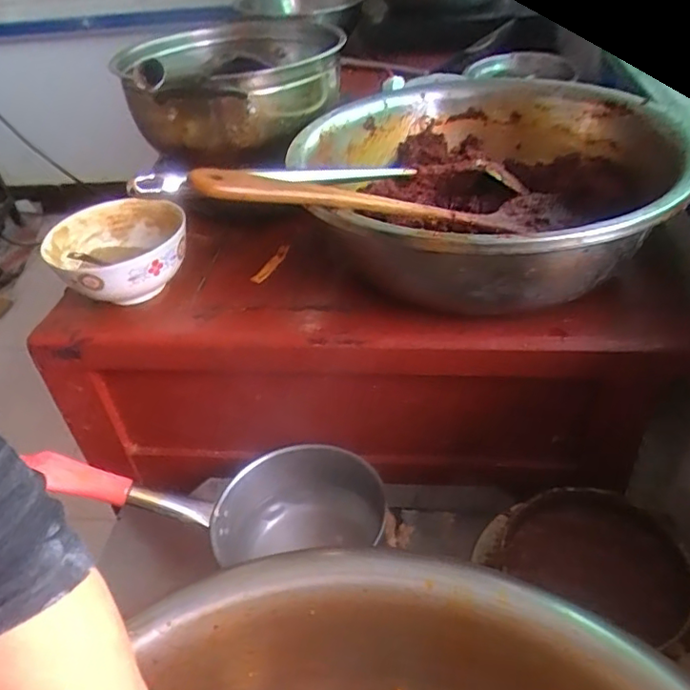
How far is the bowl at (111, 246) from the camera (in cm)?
58.1
